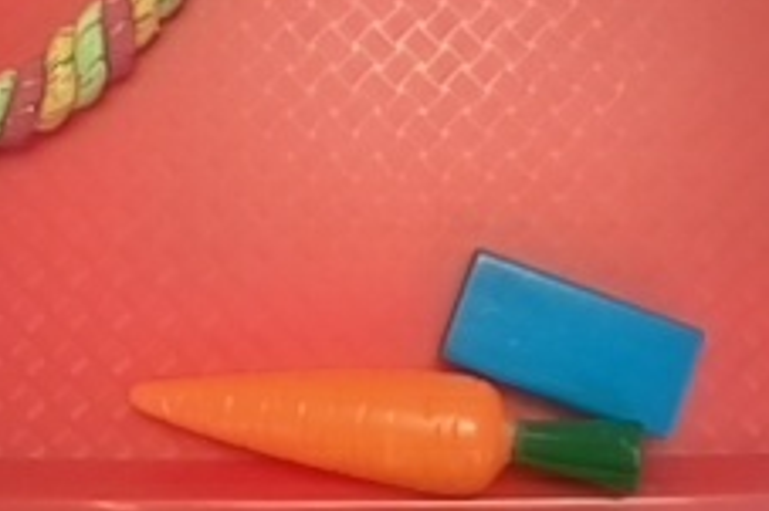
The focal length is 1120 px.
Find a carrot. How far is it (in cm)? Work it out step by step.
Location: (350, 428)
Edges: (191, 433), (635, 433)
Size in the image = 635 - 191 = 444 px
True size ≈ 11.0 cm
Distance = focal length * true size / size in the image = 1120 * 11.0 / 444 = 27.7 cm
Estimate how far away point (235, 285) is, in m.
0.290
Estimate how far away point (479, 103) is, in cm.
29.7
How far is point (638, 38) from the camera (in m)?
0.300
